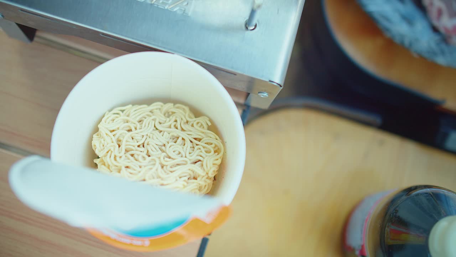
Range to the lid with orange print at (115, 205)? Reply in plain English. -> Roughly 6.3 inches from the viewpoint.
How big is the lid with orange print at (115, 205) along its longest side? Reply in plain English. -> 3.6 inches, roughly.
